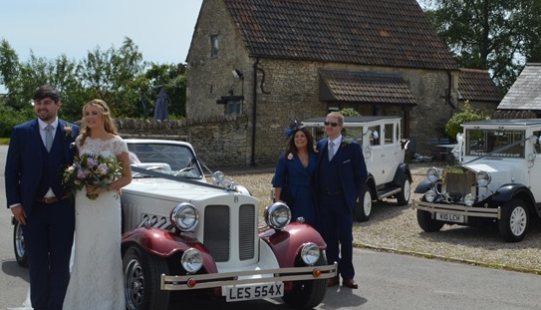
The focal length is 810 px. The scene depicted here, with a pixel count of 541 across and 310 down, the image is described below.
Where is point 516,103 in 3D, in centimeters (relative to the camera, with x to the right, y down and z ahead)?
(1016, -214, 3269)

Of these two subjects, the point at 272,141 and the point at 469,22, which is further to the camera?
the point at 469,22

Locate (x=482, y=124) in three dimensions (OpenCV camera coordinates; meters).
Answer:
(3.80, -0.55, 14.25)

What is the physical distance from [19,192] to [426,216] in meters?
8.28

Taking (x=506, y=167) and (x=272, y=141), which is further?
(x=272, y=141)

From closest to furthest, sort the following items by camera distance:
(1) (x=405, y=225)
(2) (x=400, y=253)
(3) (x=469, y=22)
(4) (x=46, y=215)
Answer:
1. (4) (x=46, y=215)
2. (2) (x=400, y=253)
3. (1) (x=405, y=225)
4. (3) (x=469, y=22)

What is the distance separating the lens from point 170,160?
9439 millimetres

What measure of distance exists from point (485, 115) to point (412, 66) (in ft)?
12.7

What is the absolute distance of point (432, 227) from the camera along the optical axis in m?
13.9

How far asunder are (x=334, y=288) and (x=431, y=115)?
24.4 m

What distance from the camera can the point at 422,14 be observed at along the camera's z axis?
34771mm

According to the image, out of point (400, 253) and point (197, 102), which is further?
point (197, 102)

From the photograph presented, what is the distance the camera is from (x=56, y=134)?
7234 mm

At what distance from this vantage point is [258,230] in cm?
796

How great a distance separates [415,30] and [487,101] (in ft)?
19.8

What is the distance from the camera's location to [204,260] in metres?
7.05

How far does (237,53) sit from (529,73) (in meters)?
13.7

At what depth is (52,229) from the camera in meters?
7.18

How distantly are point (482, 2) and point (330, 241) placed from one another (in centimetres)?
4474

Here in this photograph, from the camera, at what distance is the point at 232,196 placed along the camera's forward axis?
24.8ft

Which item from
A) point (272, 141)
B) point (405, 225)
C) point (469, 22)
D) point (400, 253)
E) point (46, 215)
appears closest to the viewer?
point (46, 215)

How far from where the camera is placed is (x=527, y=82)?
1346 inches

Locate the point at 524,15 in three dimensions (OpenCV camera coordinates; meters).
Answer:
(16.17, -8.89, 50.29)
